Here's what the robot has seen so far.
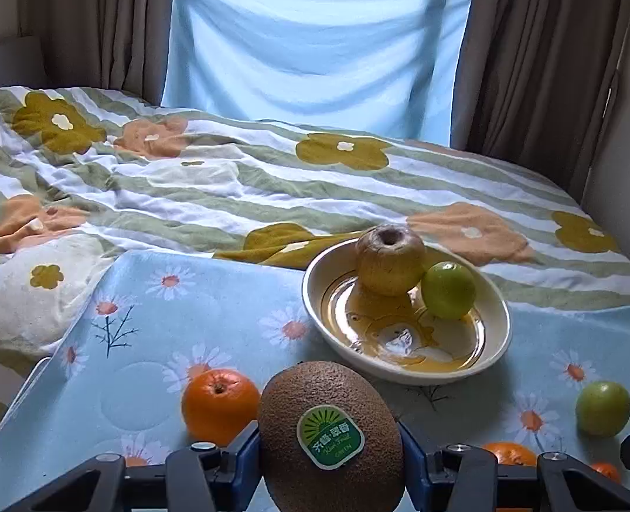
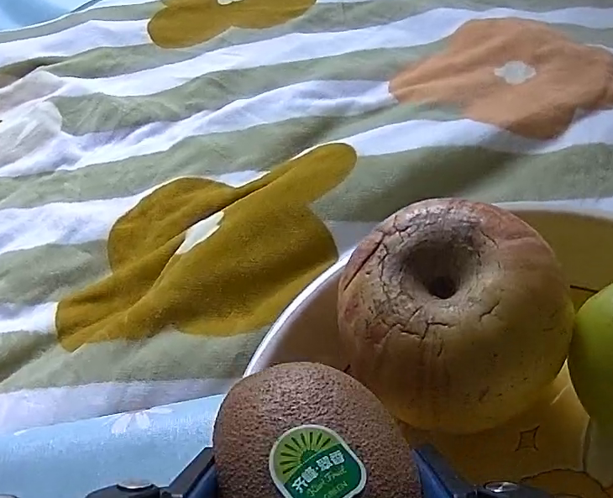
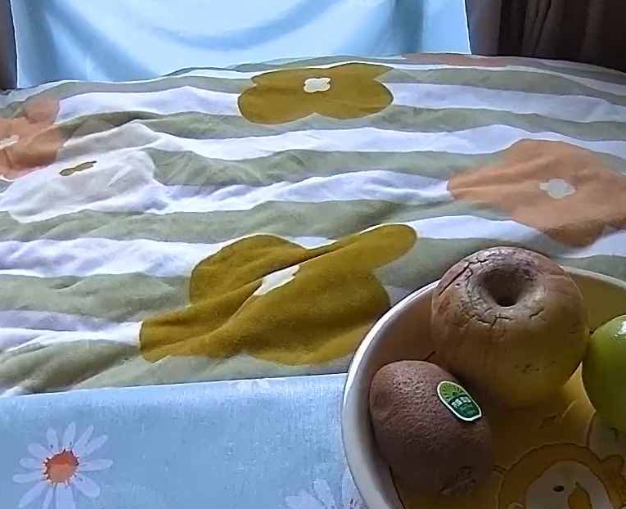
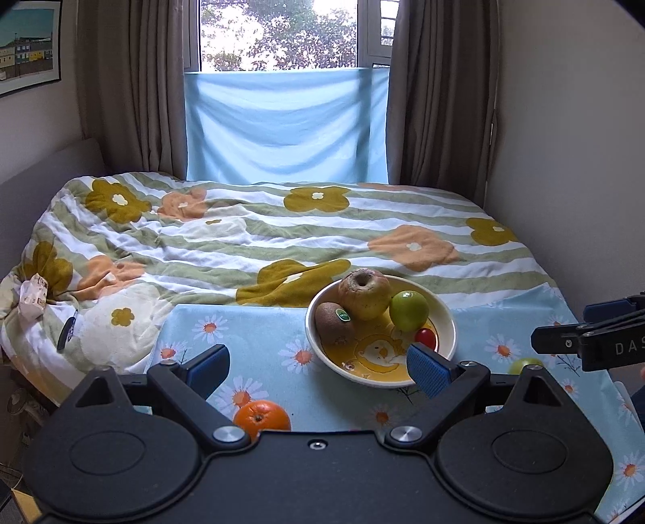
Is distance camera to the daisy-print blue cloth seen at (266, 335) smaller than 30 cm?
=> No.
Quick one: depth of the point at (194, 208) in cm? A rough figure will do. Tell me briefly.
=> About 115 cm from the camera.
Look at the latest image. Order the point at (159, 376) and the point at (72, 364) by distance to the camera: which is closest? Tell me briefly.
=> The point at (159, 376).
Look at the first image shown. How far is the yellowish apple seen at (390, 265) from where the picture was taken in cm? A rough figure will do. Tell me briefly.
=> I'd estimate 39 cm.
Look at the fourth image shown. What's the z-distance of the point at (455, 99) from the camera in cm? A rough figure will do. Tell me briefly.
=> About 117 cm.
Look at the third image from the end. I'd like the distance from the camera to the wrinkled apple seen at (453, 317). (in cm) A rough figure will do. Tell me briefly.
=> It's 16 cm away.
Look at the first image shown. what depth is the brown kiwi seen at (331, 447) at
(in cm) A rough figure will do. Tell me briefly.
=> The depth is 11 cm.
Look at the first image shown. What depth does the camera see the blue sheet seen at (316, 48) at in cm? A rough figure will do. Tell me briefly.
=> That's 151 cm.
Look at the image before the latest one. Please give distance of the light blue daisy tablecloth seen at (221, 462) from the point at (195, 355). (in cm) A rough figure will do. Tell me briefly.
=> Looks like 30 cm.
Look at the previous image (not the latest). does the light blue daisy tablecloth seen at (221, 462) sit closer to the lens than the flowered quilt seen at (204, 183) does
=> Yes.
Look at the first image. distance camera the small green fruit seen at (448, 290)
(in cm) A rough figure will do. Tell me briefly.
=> Maybe 39 cm.
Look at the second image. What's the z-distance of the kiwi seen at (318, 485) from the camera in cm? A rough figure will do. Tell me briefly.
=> Depth: 12 cm.
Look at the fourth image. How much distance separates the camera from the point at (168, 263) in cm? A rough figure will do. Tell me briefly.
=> The camera is 88 cm from the point at (168, 263).
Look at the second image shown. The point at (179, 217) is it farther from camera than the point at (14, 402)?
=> Yes.
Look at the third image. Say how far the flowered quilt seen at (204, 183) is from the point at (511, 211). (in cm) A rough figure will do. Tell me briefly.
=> Estimated: 41 cm.
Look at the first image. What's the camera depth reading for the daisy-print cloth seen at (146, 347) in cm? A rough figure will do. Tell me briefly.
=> The camera is 36 cm from the daisy-print cloth seen at (146, 347).
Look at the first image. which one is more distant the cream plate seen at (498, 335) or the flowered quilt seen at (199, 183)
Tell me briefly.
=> The flowered quilt is farther.
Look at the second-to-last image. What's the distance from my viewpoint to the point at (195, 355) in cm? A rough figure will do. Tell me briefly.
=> About 56 cm from the camera.
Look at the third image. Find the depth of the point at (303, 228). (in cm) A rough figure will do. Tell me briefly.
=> Looks like 74 cm.
